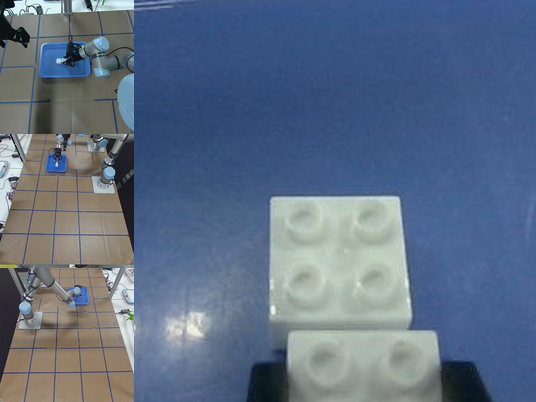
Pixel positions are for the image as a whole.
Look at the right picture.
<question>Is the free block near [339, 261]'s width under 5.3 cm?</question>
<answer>Yes.</answer>
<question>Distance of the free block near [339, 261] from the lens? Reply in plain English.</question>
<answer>The estimated depth of the free block near [339, 261] from the camera is 16.7 cm.</answer>
